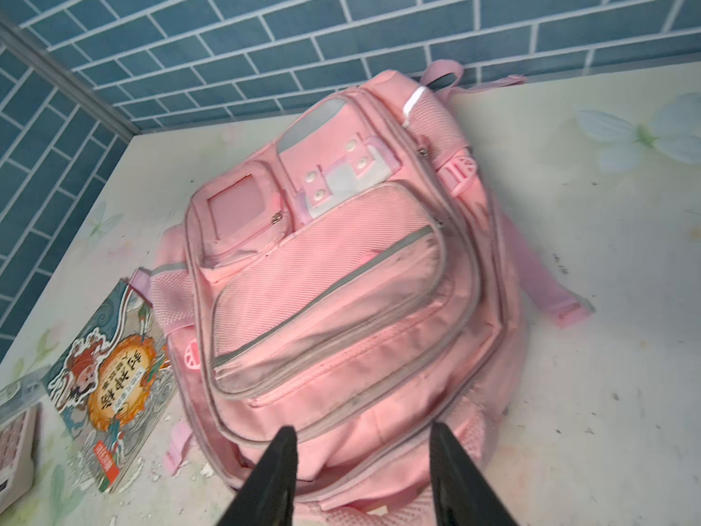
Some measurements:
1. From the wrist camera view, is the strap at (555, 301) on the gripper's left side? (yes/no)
no
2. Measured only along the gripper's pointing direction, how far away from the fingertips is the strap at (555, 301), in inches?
approximately 6.8 in
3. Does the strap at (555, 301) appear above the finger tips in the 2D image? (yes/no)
yes
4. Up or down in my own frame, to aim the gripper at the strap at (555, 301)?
down
